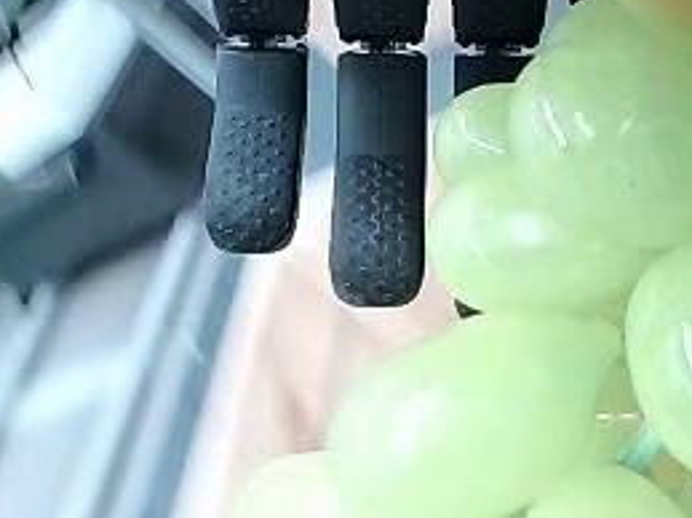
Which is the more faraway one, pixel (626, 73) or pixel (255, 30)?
Pixel (255, 30).
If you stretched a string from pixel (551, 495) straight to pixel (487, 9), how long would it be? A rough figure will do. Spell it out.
Seventy-six millimetres.
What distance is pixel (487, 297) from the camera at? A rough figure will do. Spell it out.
Ninety-one millimetres.
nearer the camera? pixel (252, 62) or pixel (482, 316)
Pixel (482, 316).
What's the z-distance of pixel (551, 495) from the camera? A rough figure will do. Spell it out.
Eighty-one millimetres.
